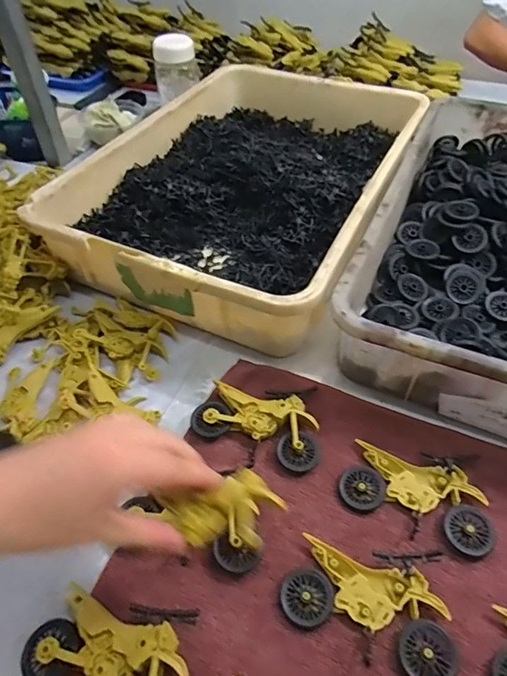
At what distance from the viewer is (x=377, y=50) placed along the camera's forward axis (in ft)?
2.730

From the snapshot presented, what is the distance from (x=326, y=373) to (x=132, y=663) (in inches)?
11.53

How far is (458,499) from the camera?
1.206 feet

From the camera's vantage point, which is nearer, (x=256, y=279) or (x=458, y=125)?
(x=256, y=279)

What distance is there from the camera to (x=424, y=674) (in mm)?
296

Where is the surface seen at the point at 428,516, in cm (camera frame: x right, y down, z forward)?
(14.1, 14.3, 36.6)

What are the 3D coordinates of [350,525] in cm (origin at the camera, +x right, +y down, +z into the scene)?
(7.8, 15.0, 36.4)

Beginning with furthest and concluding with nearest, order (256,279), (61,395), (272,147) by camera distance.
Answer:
(272,147)
(256,279)
(61,395)

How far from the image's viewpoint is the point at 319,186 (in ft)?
1.963

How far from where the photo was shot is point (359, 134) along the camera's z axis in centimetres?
73.9

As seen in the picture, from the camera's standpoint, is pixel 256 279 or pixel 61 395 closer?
pixel 61 395

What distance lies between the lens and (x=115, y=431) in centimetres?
26.1

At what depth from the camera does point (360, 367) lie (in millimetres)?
442

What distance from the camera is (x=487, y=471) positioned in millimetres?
388

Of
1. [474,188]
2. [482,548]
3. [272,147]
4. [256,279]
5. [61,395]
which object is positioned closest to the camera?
[482,548]

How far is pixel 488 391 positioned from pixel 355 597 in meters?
0.200

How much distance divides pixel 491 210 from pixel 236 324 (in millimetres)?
336

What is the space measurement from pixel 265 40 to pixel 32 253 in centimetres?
63.6

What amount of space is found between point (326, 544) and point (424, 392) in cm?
16.7

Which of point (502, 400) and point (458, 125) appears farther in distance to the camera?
point (458, 125)

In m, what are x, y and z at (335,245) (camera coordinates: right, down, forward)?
(0.082, -0.093, 0.457)

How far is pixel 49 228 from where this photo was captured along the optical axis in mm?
484

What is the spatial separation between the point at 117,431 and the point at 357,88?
694 mm
